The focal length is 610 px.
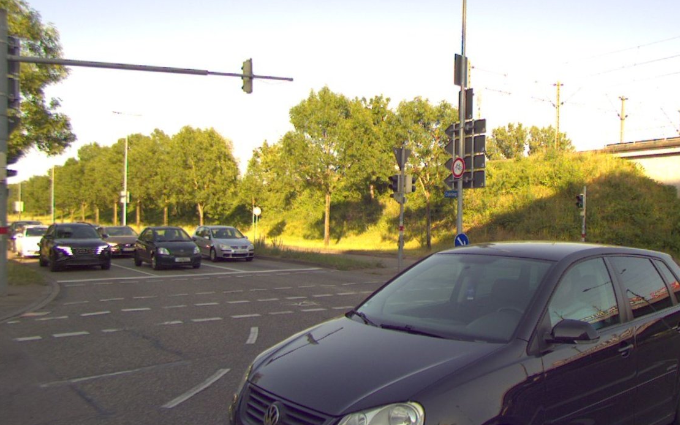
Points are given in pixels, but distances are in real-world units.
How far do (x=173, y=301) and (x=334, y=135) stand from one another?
27.6 meters

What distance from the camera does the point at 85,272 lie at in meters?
20.5

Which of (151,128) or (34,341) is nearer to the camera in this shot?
(34,341)

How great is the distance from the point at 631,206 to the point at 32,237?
30.2 meters

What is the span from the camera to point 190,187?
58520 millimetres

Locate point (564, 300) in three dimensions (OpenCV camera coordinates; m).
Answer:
(1.57, 0.59, 4.12)

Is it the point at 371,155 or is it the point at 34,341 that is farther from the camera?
the point at 371,155

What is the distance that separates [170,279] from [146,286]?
2.04 meters

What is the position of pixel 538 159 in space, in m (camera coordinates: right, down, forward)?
(14.40, -3.70, 43.25)

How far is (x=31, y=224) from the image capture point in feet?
95.9

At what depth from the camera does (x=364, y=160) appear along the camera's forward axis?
39305 mm

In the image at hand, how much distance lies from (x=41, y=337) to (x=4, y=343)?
1.85ft

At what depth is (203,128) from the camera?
61457mm

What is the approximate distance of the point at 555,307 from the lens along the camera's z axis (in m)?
4.20

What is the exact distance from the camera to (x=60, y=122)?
2249 cm

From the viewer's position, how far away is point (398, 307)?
436 cm

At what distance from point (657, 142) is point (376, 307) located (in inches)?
1501

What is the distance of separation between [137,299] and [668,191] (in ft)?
107

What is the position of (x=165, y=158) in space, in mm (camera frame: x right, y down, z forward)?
(-16307, -4876, 58979)

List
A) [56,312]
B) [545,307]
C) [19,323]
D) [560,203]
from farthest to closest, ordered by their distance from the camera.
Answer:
1. [560,203]
2. [56,312]
3. [19,323]
4. [545,307]

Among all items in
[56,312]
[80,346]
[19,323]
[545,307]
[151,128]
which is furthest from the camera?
[151,128]

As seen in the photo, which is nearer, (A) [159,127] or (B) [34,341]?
(B) [34,341]

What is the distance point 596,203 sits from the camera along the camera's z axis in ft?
110
